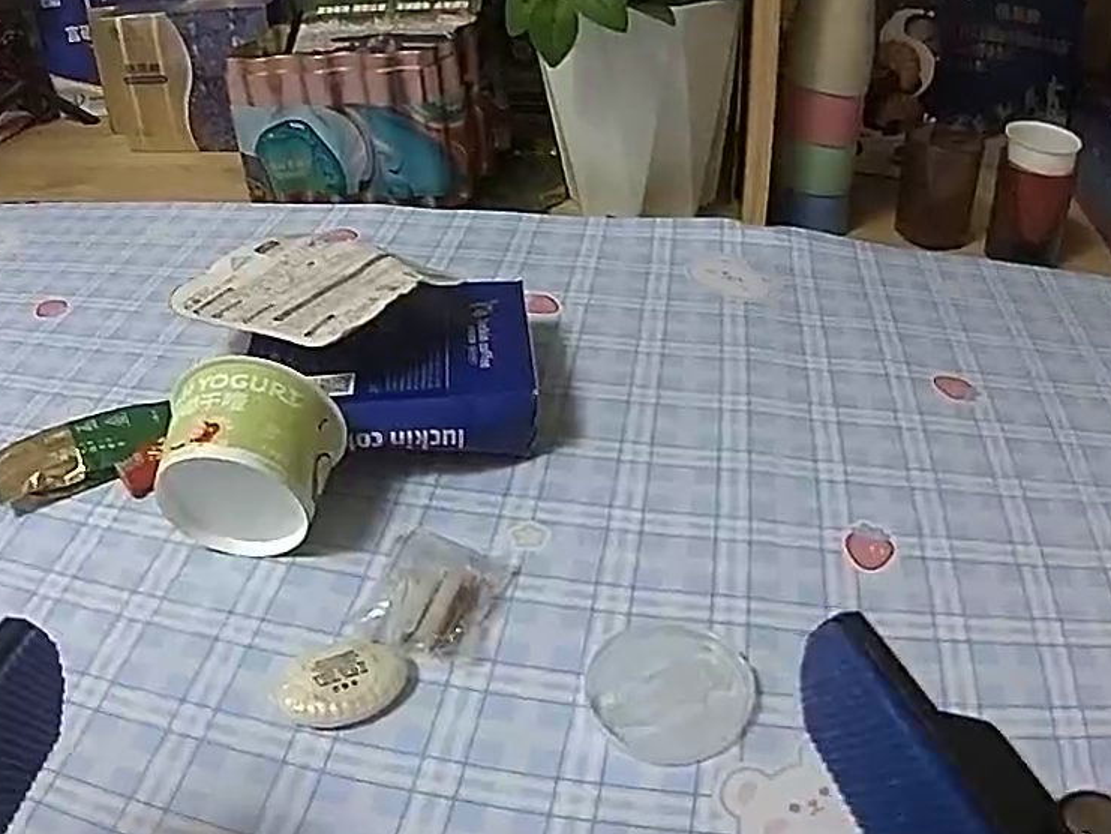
**Question:** To set a block down between the round plastic lid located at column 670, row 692 and the green cup in the image, which side of the green cup should it go on, right or left?
**Answer:** Right.

**Question:** Sweeping your eyes right to left across the picture, which one do you see second, the round plastic lid or the green cup?
**Answer:** The green cup.

